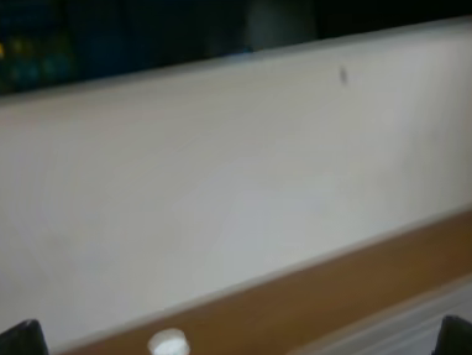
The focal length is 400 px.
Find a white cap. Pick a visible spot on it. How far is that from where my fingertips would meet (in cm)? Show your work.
Where the fingertips would meet: pixel (241, 339), depth: about 9.5 cm
White cap: pixel (167, 345), depth: about 38.7 cm
Ahead = object depth - fingertip depth = 38.7 - 9.5 = 29.2 cm
Right of the fingertips: about -7.4 cm
Down from the fingertips: about 10.9 cm
Distance = sqrt(ahead^2 + right^2 + down^2) = sqrt(29.2^2 + (-7.4)^2 + 10.9^2) = 32.0 cm
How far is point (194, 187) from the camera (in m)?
0.68
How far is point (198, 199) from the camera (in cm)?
68.1
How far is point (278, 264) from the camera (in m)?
0.76
